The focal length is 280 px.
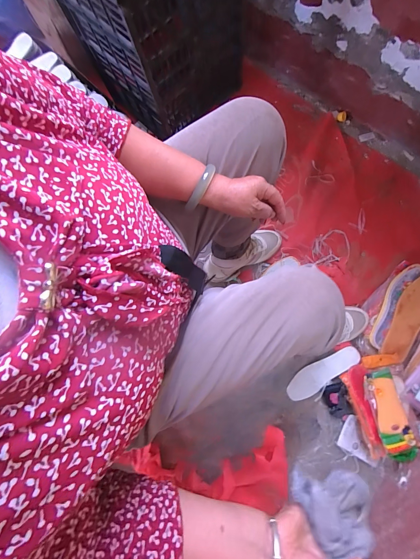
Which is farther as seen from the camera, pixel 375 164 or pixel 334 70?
pixel 375 164

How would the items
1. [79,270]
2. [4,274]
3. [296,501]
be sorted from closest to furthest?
[4,274]
[79,270]
[296,501]

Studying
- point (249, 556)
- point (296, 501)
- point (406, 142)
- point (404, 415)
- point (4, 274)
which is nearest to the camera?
point (4, 274)

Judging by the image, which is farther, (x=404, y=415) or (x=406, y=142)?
(x=406, y=142)

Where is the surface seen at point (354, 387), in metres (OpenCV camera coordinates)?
(0.375, 0.270, 0.713)

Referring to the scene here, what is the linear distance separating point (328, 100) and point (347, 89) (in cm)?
8.3

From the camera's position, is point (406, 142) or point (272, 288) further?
point (406, 142)

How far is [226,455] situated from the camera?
783 millimetres

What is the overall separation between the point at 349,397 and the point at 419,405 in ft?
0.526

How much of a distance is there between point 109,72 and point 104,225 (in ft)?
2.599

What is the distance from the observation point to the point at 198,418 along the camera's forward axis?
2.653 feet

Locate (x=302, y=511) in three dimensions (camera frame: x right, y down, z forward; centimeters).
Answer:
(12.1, 29.0, 37.7)

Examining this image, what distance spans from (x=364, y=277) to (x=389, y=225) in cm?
19.1

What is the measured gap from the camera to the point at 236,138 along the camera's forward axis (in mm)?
398

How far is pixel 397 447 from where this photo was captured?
669 mm

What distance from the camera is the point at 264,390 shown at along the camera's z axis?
0.791m

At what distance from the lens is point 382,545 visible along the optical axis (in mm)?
655

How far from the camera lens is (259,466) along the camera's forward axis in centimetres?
75.0

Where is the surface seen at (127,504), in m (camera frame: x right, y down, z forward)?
(-0.083, 0.234, 0.332)

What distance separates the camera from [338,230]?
31.81 inches

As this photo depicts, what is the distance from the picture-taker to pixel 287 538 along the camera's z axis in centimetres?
34.5

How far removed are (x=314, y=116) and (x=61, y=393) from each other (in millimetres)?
1023

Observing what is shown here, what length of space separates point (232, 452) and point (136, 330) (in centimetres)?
68.6
